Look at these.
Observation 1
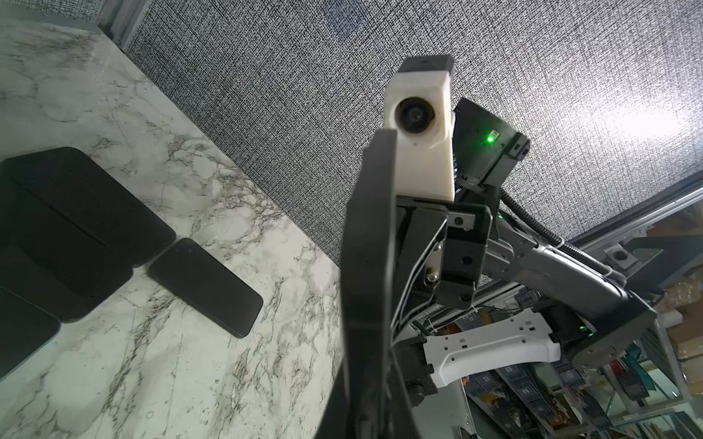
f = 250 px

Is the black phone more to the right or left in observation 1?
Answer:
left
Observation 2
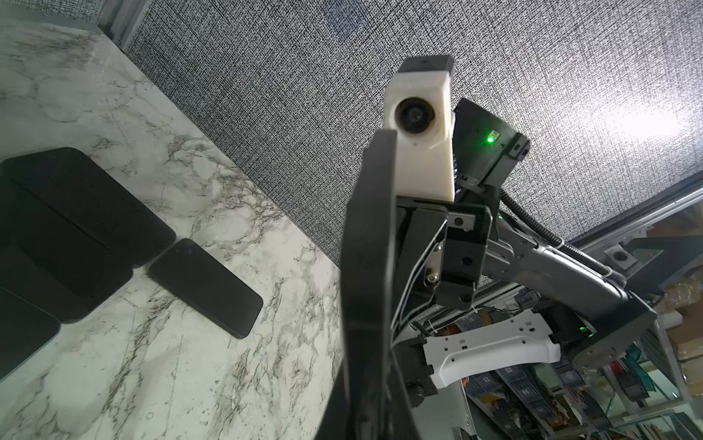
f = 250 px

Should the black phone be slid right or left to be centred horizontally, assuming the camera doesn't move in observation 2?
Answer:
right
